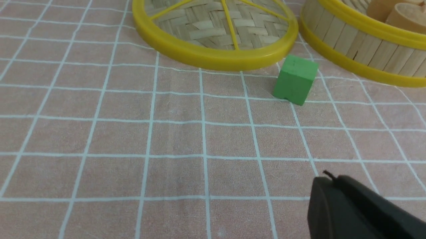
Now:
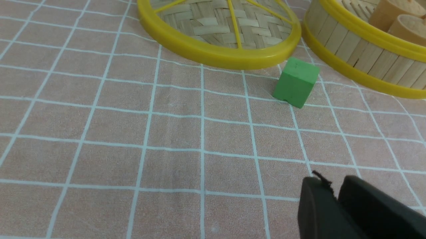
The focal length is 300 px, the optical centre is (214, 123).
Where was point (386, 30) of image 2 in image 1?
[384, 20]
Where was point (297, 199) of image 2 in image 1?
[302, 198]
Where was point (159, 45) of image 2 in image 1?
[157, 53]
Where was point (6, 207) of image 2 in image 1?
[15, 225]
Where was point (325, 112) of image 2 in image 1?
[327, 107]
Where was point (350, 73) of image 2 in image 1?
[351, 66]
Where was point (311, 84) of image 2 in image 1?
[310, 81]
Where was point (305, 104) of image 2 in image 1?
[306, 101]
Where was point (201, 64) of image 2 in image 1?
[199, 68]
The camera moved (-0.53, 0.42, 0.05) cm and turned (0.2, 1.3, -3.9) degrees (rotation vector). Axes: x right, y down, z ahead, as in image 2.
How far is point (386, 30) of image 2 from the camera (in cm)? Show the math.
Same point in image 1: (384, 20)
Lens distortion: small
Without the rotation = (384, 20) rotated by (-0.2, -1.3, 3.9) degrees = (381, 34)
Disparity in x = 381 − 386 = -5 px, too small to triangulate
Depth ≈ 36.9 cm
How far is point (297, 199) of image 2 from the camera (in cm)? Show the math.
Same point in image 1: (302, 198)
Lens distortion: small
Without the rotation = (302, 198) rotated by (-0.2, -1.3, 3.9) degrees = (289, 204)
Disparity in x = 289 − 297 = -8 px, too small to triangulate
Depth ≈ 22.3 cm
